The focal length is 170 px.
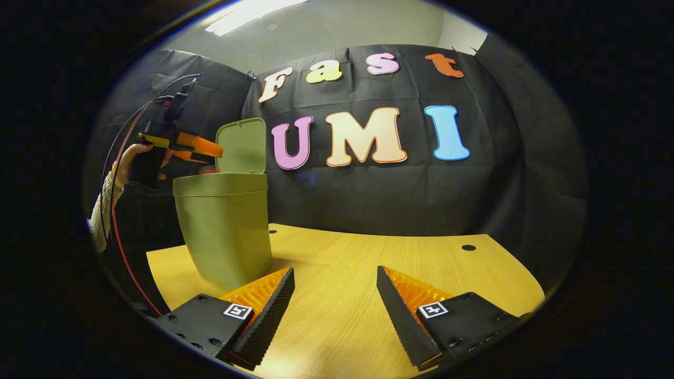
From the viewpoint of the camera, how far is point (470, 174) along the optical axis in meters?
0.556

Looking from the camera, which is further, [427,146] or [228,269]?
[427,146]

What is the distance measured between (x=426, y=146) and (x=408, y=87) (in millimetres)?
378

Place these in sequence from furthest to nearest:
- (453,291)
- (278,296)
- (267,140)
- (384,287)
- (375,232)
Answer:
(267,140)
(375,232)
(453,291)
(384,287)
(278,296)

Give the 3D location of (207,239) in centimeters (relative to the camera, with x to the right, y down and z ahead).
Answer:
(-26.7, 10.5, 25.6)

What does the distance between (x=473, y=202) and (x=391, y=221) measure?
0.401m

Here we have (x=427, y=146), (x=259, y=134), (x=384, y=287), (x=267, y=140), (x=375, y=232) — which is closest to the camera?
(x=384, y=287)

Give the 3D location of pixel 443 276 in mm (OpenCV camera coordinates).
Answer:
(276, 241, 320)

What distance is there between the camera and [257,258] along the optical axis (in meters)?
0.351

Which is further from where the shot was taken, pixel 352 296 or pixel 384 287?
pixel 352 296

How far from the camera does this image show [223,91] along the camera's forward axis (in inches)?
30.58

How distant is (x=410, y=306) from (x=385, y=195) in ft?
2.196

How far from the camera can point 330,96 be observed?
0.786m

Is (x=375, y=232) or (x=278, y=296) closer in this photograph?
(x=278, y=296)

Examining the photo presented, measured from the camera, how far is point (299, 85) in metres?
0.867

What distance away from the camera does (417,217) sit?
668mm

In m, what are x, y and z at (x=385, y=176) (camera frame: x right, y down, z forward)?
(0.209, -0.090, 0.712)

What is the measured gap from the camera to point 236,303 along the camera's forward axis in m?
0.071

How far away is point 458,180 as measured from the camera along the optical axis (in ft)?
1.907

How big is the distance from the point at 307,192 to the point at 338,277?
57.2 cm

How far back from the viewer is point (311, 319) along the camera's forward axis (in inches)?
8.67

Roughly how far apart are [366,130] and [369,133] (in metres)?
0.025

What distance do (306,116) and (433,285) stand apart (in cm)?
101.4
